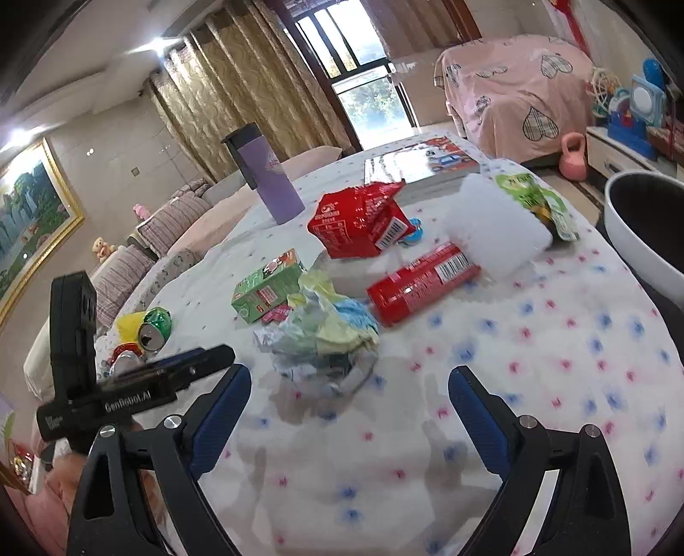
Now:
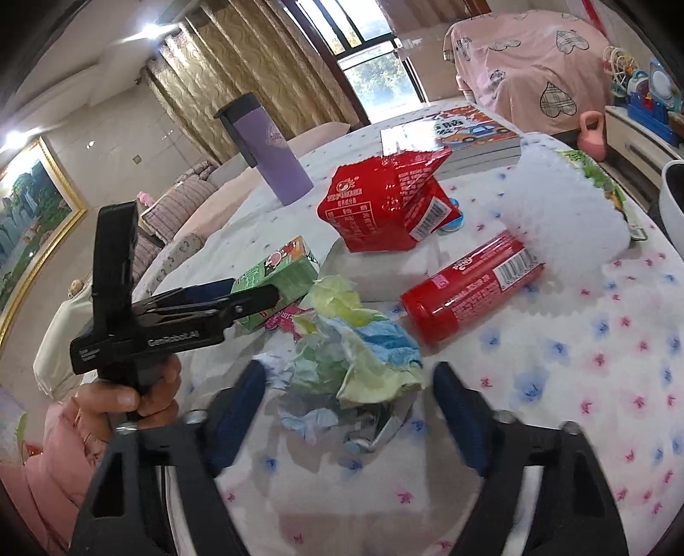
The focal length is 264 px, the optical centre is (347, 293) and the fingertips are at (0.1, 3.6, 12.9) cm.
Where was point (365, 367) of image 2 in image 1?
[333, 321]
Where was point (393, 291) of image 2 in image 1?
[363, 288]
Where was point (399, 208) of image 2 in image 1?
[365, 225]
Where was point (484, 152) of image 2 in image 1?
[448, 179]
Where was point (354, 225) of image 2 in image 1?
[333, 237]
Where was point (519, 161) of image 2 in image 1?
[461, 188]
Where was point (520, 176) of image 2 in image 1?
[460, 199]
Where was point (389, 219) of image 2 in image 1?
[358, 233]
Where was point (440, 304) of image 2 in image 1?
[394, 294]
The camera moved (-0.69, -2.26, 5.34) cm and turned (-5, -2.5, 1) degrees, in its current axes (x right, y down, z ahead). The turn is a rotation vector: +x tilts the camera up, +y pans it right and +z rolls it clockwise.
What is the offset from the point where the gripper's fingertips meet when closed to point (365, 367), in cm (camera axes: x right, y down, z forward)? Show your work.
In image 1: (333, 321)
Lens distortion: small
Corrected for the turn = (333, 321) rotated by (5, 2.5, -1) degrees = (345, 298)
Disparity in y = 298 - 367 = -69 px
Pixels from centre = 298 - 293 = 5 px
Depth = (focal length * move down - pixels from centre * move ahead) / disparity = (264 * (-2.26) - 5 * 5.34) / (-69) = (-596.64 - 26.7) / (-69) = -623.34 / (-69) = 9.0 cm
Right of the camera = (x - centre x) * depth / focal length = (365 - 347) * 9.0 / 264 = 0.6 cm
Down from the camera = (y - centre y) * depth / focal length = (367 - 293) * 9.0 / 264 = 2.5 cm
Offset = (right, down, depth) - fingertips = (0.6, 2.5, 9.0) - (0.1, 3.6, 12.9) = (0.5, -1.1, -3.9) cm
Between the fingers? no
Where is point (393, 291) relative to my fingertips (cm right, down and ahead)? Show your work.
In image 1: (363, 288)
Lens distortion: small
Corrected for the turn = (363, 288) rotated by (5, 2.5, -1) degrees = (374, 264)
Disparity in y = 264 - 291 = -27 px
Pixels from centre = 264 - 293 = -29 px
Depth = (focal length * move down - pixels from centre * move ahead) / disparity = (264 * (-2.26) - (-29) * 5.34) / (-27) = (-596.64 - (-154.86)) / (-27) = -441.78 / (-27) = 16.4 cm
Right of the camera = (x - centre x) * depth / focal length = (393 - 347) * 16.4 / 264 = 2.9 cm
Down from the camera = (y - centre y) * depth / focal length = (291 - 293) * 16.4 / 264 = -0.1 cm
Offset = (right, down, depth) - fingertips = (2.9, -0.1, 16.4) - (0.1, 3.6, 12.9) = (2.8, -3.7, 3.5) cm
Between the fingers? no
